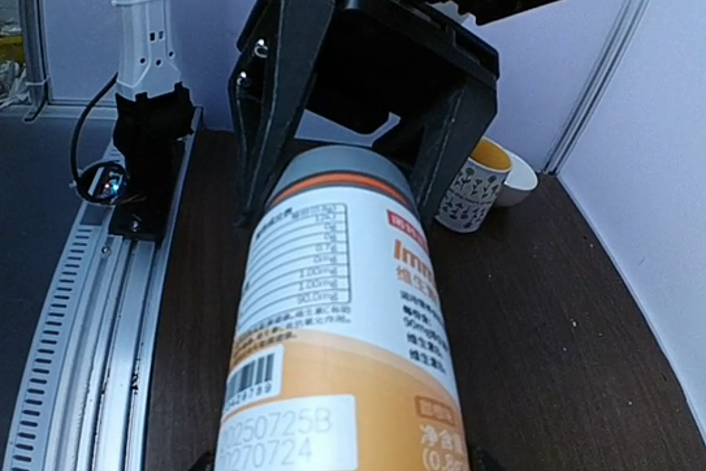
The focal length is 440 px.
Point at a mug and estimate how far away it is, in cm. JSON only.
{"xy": [473, 191], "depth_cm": 56.8}
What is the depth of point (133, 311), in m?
0.42
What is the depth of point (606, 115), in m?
0.73
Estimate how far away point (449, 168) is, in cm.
15.1
